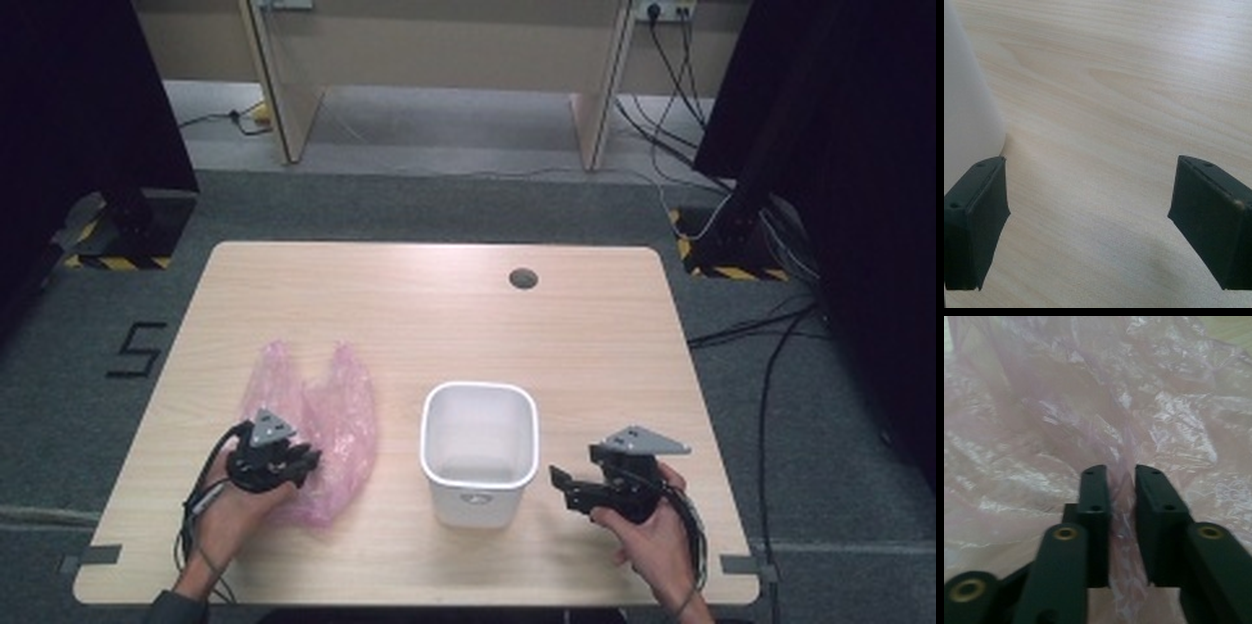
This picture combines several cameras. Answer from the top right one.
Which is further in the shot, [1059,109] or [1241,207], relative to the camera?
[1059,109]

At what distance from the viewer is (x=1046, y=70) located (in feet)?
0.682

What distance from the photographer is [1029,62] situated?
8.42 inches

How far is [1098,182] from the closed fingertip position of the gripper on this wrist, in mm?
44

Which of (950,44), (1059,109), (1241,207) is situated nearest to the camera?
(1241,207)

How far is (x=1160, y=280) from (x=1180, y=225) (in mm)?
41

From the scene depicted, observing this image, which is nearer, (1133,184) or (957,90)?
(957,90)

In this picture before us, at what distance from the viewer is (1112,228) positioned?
14.2 centimetres

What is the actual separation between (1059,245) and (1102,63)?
13.5cm

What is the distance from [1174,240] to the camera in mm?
138

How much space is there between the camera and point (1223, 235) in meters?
0.080

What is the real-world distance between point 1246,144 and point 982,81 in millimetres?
148

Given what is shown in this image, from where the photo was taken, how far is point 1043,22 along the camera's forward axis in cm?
24.2

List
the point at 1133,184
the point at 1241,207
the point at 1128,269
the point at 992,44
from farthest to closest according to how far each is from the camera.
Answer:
the point at 992,44 → the point at 1133,184 → the point at 1128,269 → the point at 1241,207

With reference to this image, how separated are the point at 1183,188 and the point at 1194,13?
189 mm

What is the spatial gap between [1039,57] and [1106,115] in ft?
0.264

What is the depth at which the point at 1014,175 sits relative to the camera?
0.527 ft

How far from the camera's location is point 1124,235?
140mm

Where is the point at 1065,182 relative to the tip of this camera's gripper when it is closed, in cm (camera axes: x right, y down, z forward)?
(-1.4, 0.8, 4.4)

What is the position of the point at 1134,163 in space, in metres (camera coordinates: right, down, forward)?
(0.020, 0.005, 0.162)

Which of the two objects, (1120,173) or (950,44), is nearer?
(950,44)

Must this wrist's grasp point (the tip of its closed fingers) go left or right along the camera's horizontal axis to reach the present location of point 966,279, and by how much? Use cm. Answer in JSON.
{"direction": "left", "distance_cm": 2.8}

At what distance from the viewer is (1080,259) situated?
0.440 ft

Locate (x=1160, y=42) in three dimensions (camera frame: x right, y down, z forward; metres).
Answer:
(0.046, -0.083, 0.216)

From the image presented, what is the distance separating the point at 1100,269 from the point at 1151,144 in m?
0.076

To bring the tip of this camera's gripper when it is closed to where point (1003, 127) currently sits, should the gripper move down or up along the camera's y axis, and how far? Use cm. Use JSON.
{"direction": "up", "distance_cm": 2.5}

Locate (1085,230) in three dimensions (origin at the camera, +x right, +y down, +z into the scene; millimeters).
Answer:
(-7, 39, 142)
